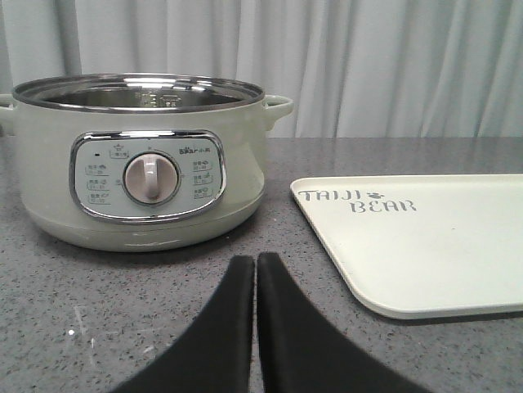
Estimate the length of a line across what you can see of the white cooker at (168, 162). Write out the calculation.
True size: about 22.3 cm
Opposite edges: (16, 162), (264, 162)
Size in the image = 264 - 16 = 248 px
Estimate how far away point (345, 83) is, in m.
0.781
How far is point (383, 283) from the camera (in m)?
0.333
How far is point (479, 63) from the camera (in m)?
0.817
